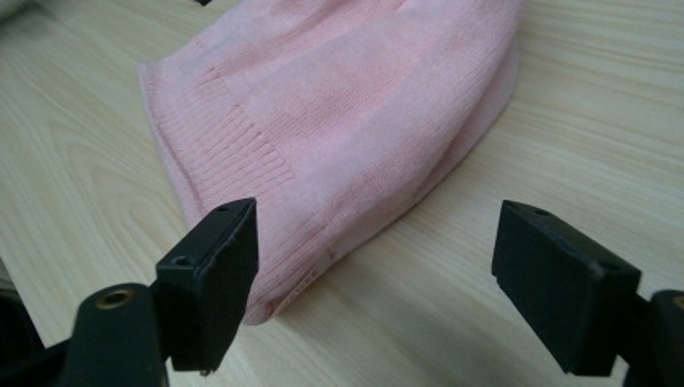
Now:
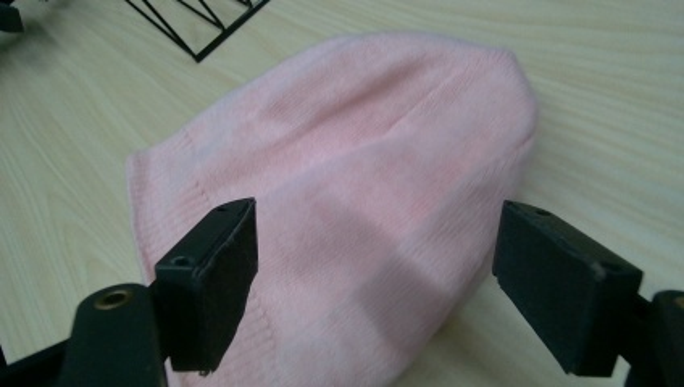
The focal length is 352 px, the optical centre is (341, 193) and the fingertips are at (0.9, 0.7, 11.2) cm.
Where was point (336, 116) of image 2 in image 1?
[346, 5]
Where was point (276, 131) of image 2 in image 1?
[288, 22]
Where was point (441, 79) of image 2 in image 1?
out of view
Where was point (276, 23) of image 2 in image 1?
out of view
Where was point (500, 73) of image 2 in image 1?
out of view
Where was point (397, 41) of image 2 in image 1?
out of view
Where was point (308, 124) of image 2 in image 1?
[320, 13]
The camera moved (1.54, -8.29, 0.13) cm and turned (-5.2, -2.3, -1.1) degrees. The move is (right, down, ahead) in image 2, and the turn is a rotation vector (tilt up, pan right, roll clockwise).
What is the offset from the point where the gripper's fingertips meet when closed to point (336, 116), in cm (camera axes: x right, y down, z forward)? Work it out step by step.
Match in image 1: (346, 5)
Lens distortion: small
With the camera's turn undone = (346, 5) rotated by (5.2, 2.3, 1.1) degrees = (365, -38)
Disparity in y = -38 - 116 = -154 px
Pixels from centre = -38 - 193 = -231 px
Depth = (focal length · move down - pixels from centre · move ahead) / disparity = (352 · (-8.29) - (-231) · 0.13) / (-154) = (-2918.08 - (-30.03)) / (-154) = -2888.05 / (-154) = 18.8 cm
Right of the camera = (x - centre x) · depth / focal length = (336 - 341) · 18.8 / 352 = -0.3 cm
Down from the camera = (y - centre y) · depth / focal length = (116 - 193) · 18.8 / 352 = -4.1 cm
From the fingertips = (right, down, depth) - fingertips = (-0.3, -4.1, 18.8) - (0.9, 0.7, 11.2) = (-1.2, -4.8, 7.6) cm
Between the fingers? no
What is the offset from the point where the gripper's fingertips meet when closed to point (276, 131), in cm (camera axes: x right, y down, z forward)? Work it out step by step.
Match in image 1: (288, 22)
Lens distortion: small
With the camera's turn undone = (288, 22) rotated by (5.2, 2.3, 1.1) degrees = (304, -19)
Disparity in y = -19 - 131 = -150 px
Pixels from centre = -19 - 193 = -212 px
Depth = (focal length · move down - pixels from centre · move ahead) / disparity = (352 · (-8.29) - (-212) · 0.13) / (-150) = (-2918.08 - (-27.56)) / (-150) = -2890.52 / (-150) = 19.3 cm
Right of the camera = (x - centre x) · depth / focal length = (276 - 341) · 19.3 / 352 = -3.6 cm
Down from the camera = (y - centre y) · depth / focal length = (131 - 193) · 19.3 / 352 = -3.4 cm
From the fingertips = (right, down, depth) - fingertips = (-3.6, -3.4, 19.3) - (0.9, 0.7, 11.2) = (-4.5, -4.1, 8.1) cm
Between the fingers? no
